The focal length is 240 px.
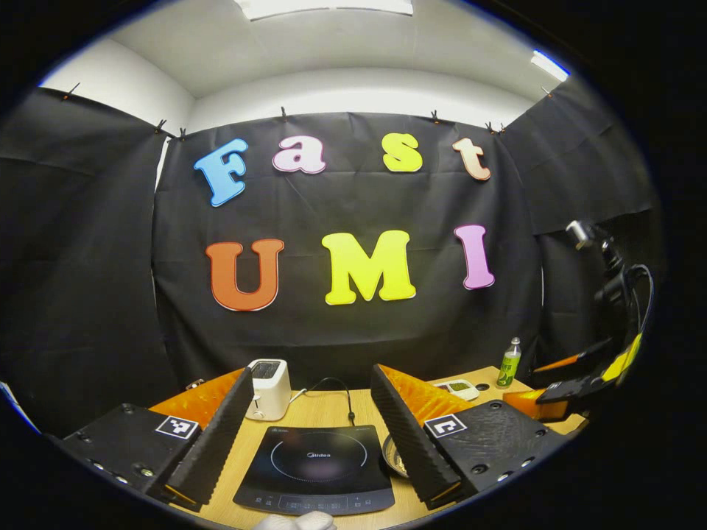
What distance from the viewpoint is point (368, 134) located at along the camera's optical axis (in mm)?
891

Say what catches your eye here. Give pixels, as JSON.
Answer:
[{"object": "cooktop", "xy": [315, 471]}]

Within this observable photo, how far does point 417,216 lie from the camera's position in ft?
2.955

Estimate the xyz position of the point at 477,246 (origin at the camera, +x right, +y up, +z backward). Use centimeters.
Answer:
(52.5, 9.0, -89.2)

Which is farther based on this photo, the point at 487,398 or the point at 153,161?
the point at 153,161

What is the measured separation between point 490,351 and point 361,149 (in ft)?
3.754

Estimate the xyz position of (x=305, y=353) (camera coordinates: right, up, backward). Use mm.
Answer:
(-165, -369, -793)

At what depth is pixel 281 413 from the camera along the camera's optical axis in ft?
1.648

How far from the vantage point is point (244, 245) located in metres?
0.803

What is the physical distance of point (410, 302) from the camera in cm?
86.1

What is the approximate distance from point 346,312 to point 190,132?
4.134ft

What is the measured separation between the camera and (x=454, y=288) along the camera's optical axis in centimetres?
87.4

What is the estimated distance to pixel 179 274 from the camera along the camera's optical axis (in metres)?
0.725

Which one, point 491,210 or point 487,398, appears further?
point 491,210

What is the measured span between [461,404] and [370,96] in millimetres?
1490

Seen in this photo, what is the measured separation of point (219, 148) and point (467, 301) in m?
1.283

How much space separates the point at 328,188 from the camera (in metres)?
0.856
